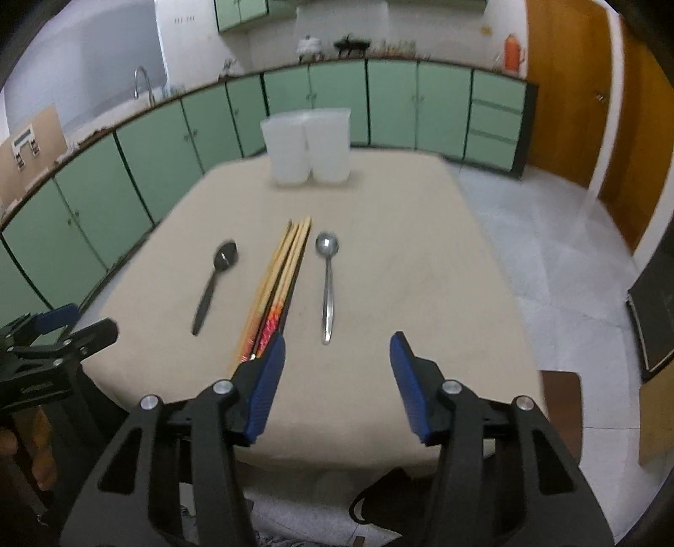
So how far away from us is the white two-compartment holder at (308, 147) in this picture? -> 40.5 centimetres
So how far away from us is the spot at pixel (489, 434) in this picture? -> 6.0 centimetres
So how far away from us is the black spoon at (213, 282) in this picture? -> 29.6 centimetres
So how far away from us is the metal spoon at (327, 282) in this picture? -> 28.3 centimetres
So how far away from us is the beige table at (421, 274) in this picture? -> 28.2 centimetres
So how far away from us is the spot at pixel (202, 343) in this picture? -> 23.9 centimetres
